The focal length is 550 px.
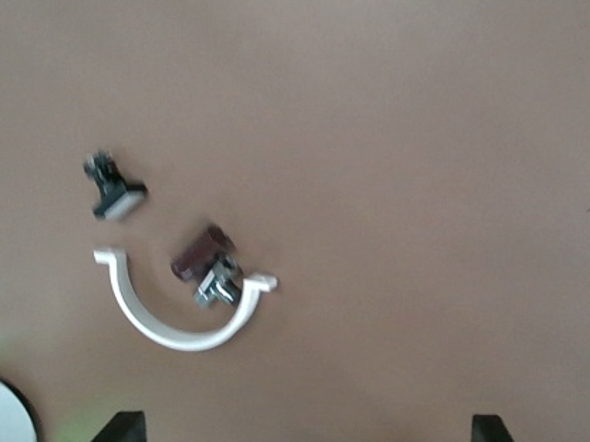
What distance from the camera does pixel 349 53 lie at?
1.663ft

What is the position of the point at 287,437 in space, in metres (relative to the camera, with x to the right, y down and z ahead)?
(-0.007, 0.239, 0.605)

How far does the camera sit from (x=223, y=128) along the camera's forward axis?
0.56m

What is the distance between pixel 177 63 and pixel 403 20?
224 mm

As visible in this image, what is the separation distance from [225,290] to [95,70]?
0.859 ft

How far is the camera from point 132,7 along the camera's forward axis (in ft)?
1.84

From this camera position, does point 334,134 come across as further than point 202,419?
No

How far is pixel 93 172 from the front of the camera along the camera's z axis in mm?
588

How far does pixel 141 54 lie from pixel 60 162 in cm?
15.3

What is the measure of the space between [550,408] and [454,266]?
0.17m

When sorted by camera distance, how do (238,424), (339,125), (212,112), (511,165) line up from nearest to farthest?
(511,165) < (339,125) < (212,112) < (238,424)

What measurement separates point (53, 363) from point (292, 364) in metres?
0.30

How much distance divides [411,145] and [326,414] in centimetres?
29.9

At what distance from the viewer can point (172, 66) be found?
560mm

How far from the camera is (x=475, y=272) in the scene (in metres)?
0.51

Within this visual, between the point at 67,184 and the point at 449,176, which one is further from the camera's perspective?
the point at 67,184

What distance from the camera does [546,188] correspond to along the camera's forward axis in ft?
1.56

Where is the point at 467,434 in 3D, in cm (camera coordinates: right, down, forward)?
(17.6, 21.8, 54.4)

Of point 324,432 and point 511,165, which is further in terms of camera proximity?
point 324,432

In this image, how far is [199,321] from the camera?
23.96 inches

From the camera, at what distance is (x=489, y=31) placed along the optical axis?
467 mm

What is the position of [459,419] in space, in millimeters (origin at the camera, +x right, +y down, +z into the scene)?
(168, 203, 543)

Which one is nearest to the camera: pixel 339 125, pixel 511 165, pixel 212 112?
pixel 511 165
